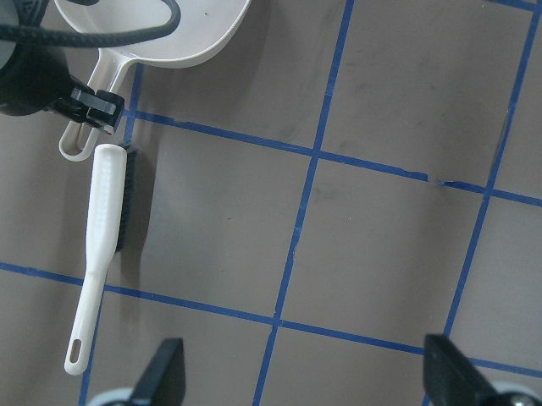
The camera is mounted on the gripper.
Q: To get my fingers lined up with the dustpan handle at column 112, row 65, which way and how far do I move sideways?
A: 196 millimetres to the left
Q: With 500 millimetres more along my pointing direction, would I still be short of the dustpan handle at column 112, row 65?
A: No
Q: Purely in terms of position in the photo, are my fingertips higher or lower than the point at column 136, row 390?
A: Higher
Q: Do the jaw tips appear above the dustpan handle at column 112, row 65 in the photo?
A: No
